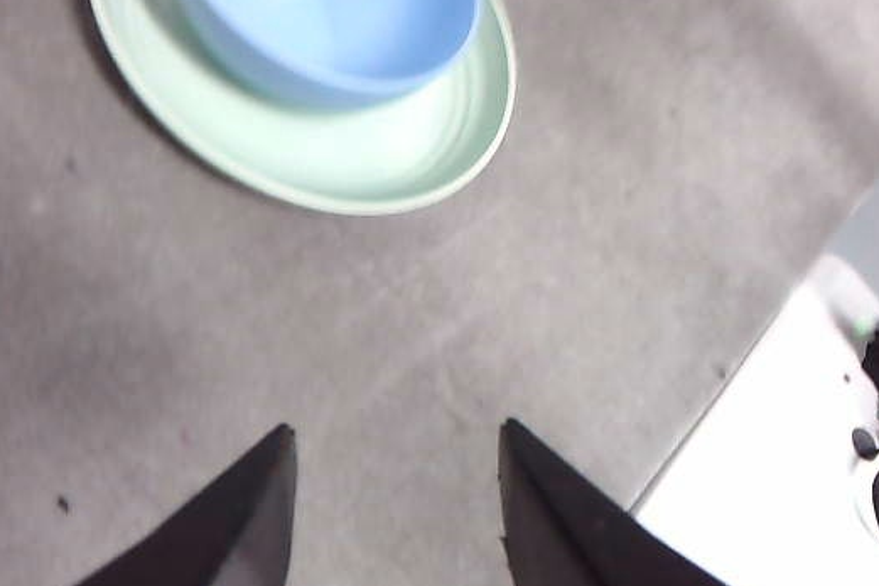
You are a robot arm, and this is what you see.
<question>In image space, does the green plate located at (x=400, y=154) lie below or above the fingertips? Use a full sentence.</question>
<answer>In the photo, the green plate located at (x=400, y=154) is above the fingertips.</answer>
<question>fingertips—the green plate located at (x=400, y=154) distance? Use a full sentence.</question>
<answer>The distance separating the green plate from the fingertips is 10.3 inches.</answer>
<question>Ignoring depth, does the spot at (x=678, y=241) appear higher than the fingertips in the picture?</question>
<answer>Yes.</answer>
